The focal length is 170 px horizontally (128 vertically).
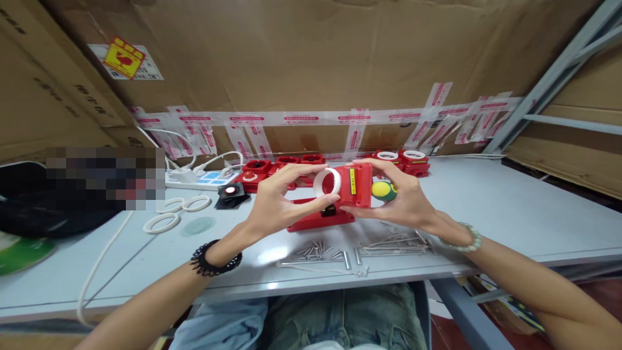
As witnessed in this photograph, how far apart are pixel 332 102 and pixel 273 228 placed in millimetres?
371

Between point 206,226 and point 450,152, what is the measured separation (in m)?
0.751

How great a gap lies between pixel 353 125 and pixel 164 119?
1.591 feet

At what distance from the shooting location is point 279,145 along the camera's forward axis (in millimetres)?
492

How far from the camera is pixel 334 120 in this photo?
410 mm

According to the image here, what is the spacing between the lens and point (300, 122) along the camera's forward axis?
416 mm

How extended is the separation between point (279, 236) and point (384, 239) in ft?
0.599

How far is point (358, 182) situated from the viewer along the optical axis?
190 millimetres

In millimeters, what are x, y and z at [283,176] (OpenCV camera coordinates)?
(-31, 3, 194)

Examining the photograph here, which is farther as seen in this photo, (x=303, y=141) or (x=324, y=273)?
(x=303, y=141)

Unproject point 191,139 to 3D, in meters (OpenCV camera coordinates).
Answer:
(-0.330, -0.131, 0.484)

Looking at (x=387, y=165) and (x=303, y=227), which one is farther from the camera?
(x=303, y=227)

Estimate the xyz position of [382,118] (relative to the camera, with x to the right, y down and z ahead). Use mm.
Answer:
(184, -192, 408)

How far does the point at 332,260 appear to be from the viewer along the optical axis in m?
0.250

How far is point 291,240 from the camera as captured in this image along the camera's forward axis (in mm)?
287

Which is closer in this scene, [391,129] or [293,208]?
[293,208]

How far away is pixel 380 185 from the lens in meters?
0.183

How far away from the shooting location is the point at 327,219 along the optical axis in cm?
31.7

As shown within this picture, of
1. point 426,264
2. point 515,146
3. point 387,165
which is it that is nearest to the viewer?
point 387,165

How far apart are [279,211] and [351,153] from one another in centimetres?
40.0

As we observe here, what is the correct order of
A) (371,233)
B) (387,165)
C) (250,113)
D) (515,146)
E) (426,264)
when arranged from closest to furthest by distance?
(387,165) → (426,264) → (371,233) → (250,113) → (515,146)

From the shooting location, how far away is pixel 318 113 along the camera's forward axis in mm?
397

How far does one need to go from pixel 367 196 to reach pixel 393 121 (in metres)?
0.353
